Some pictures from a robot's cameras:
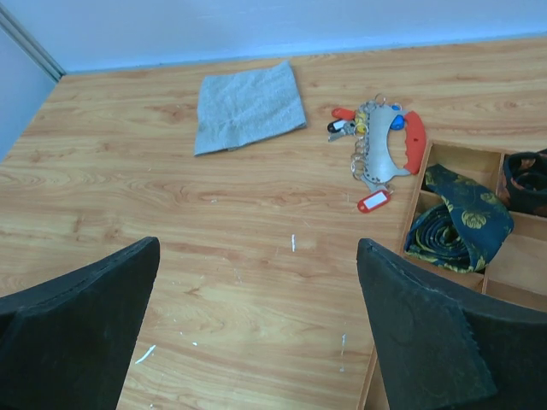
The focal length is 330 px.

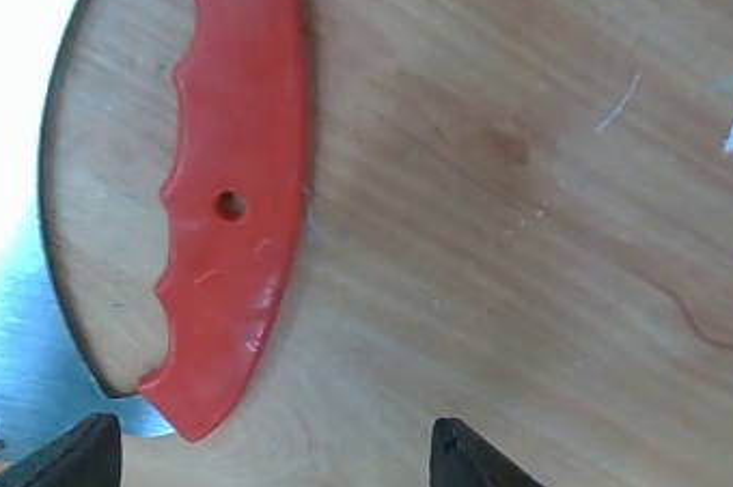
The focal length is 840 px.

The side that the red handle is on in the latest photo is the left.
